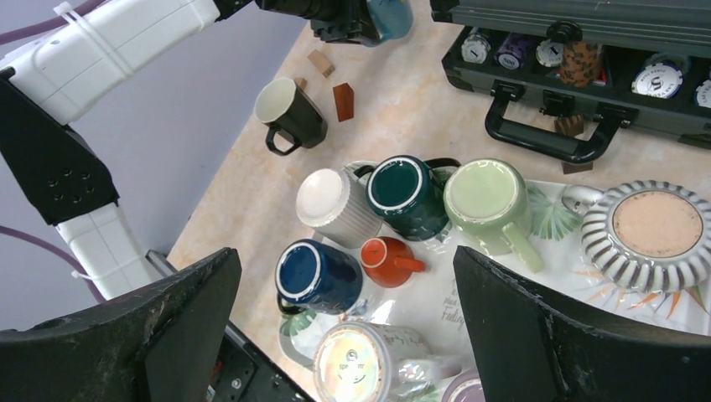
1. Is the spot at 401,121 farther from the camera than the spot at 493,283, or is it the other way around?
The spot at 401,121.
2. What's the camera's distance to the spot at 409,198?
41.1 cm.
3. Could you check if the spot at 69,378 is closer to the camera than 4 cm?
Nope.
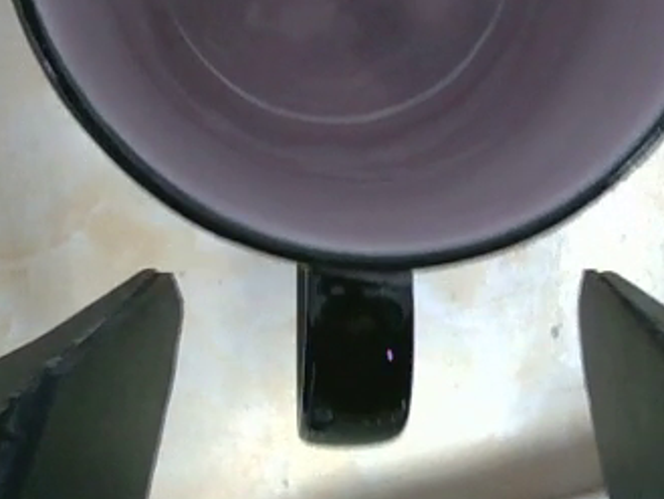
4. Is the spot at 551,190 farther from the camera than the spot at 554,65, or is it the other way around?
The spot at 554,65.
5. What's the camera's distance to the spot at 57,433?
9.8 cm.
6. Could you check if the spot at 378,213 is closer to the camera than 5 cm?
Nope.
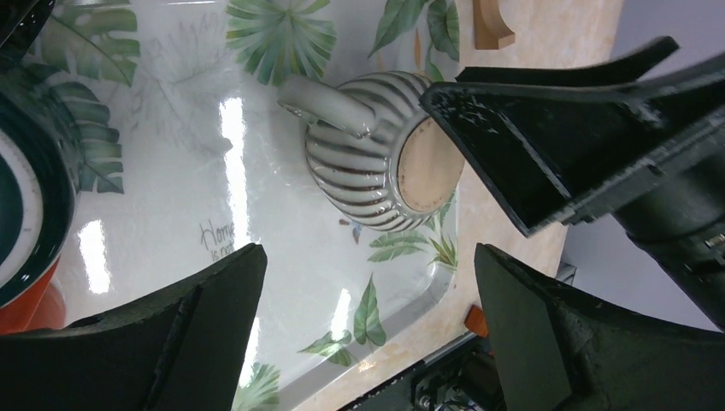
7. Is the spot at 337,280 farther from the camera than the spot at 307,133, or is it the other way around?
The spot at 337,280.
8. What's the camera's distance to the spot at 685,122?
12.8 cm.
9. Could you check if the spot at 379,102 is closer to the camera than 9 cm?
Nope.
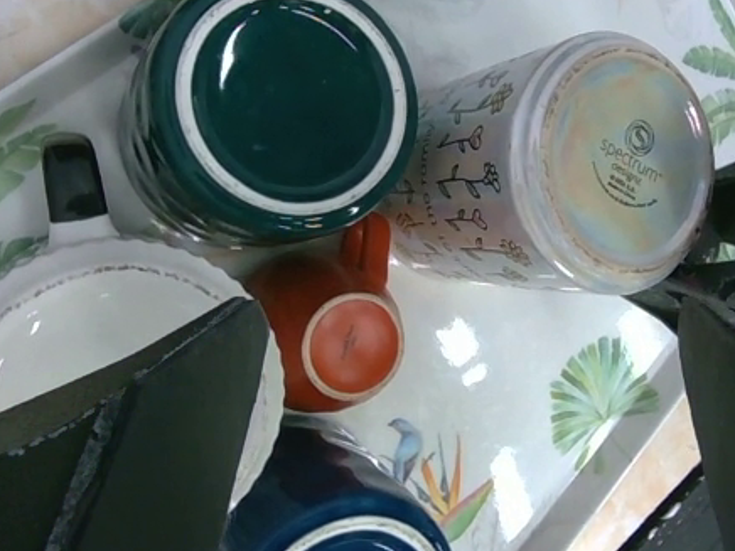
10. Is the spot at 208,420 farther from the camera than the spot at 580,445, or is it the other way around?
The spot at 580,445.
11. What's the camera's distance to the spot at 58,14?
27.6 cm.
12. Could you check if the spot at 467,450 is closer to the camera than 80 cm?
Yep.
